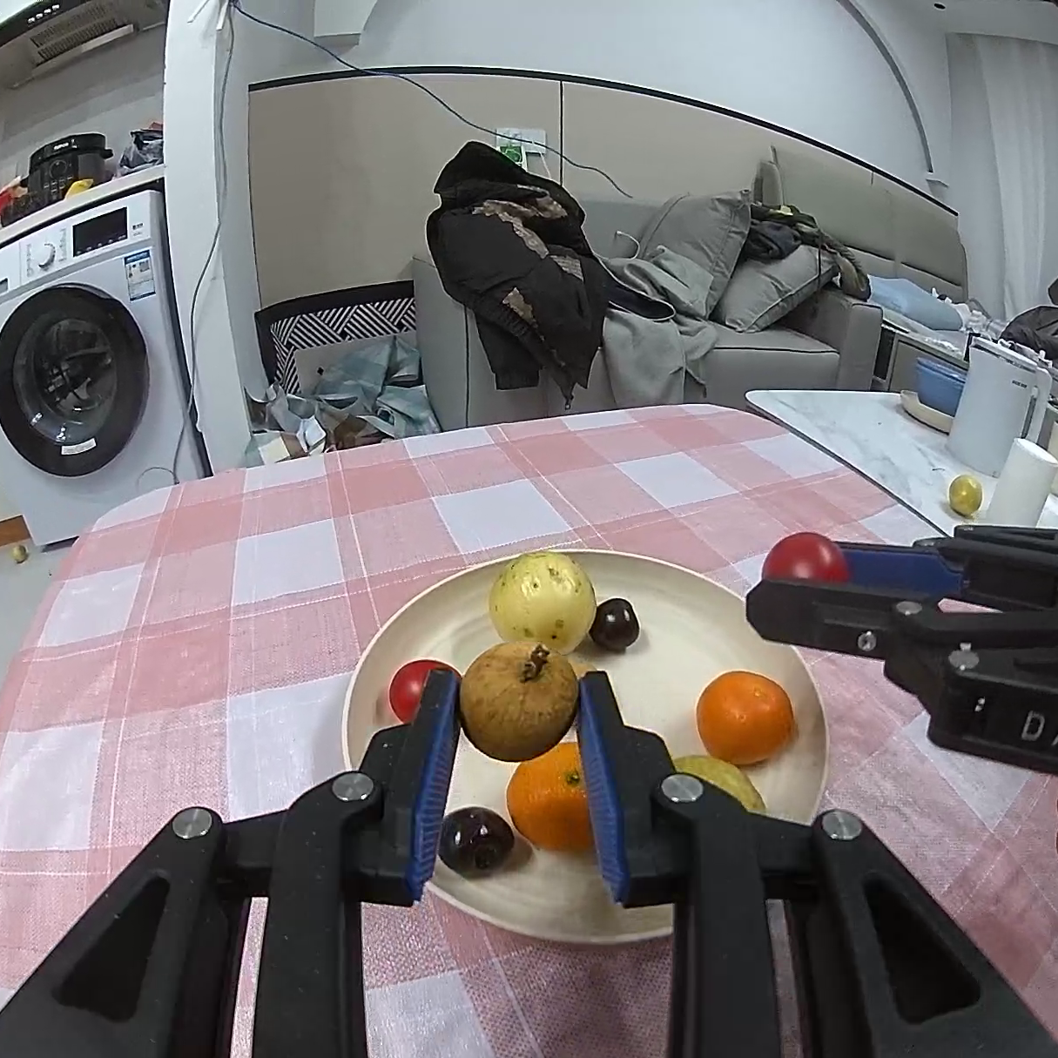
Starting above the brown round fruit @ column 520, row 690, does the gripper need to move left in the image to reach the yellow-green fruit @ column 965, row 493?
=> no
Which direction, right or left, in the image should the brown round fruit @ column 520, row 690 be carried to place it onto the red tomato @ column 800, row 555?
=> right
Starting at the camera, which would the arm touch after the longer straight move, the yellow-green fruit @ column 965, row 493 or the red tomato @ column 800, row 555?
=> the yellow-green fruit
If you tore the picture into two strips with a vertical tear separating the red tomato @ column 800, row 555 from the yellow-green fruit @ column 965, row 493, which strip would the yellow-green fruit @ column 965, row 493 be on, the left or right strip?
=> right
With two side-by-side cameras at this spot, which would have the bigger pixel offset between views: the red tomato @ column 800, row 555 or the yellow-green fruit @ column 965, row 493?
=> the red tomato
